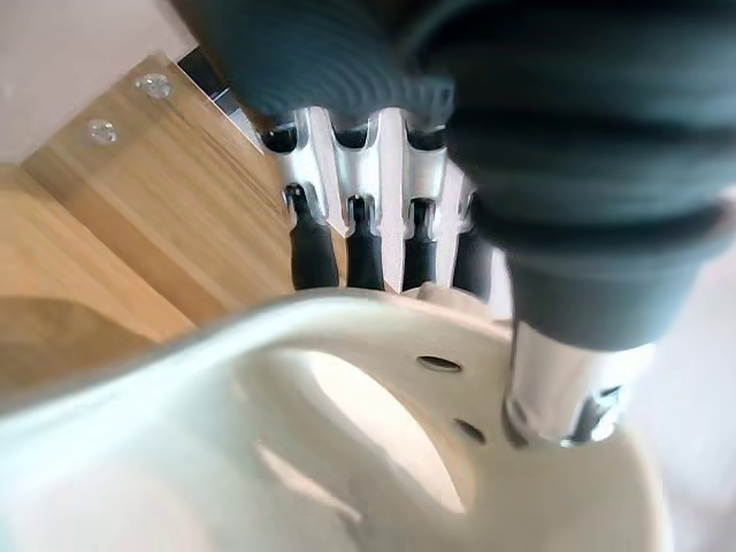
Farther one, pixel x=115, y=370 or pixel x=304, y=282?
=> Pixel x=304, y=282
What depth would a depth sensor at the camera report for pixel x=671, y=44?
=> 3.6 centimeters
For this image, determine the depth of the slipper at x=345, y=460.
=> 13.5 centimeters
